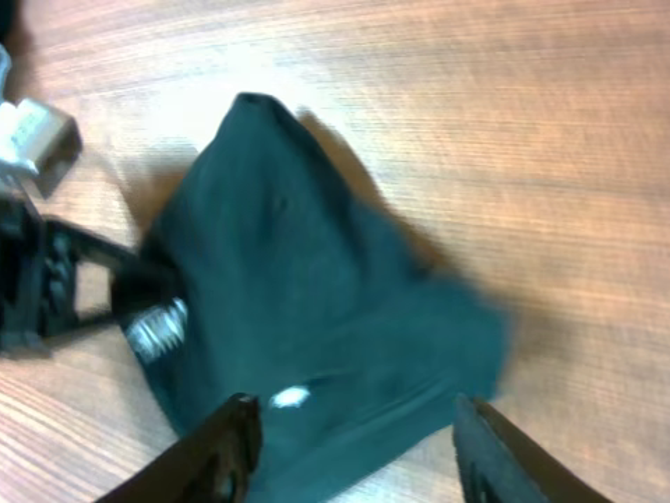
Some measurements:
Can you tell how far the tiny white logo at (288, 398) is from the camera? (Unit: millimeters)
The tiny white logo at (288, 398) appears at a camera distance of 232 millimeters.

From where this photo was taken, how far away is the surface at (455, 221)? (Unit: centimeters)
From where the picture was taken, the surface at (455, 221) is about 20.7 centimeters away.

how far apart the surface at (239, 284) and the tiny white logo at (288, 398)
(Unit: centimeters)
The real-world distance between the surface at (239, 284) and the tiny white logo at (288, 398) is approximately 6.6 centimeters.

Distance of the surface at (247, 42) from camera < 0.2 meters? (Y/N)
N

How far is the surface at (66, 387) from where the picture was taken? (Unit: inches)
The estimated depth of the surface at (66, 387) from the camera is 13.0 inches.

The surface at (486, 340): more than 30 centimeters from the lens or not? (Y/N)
N

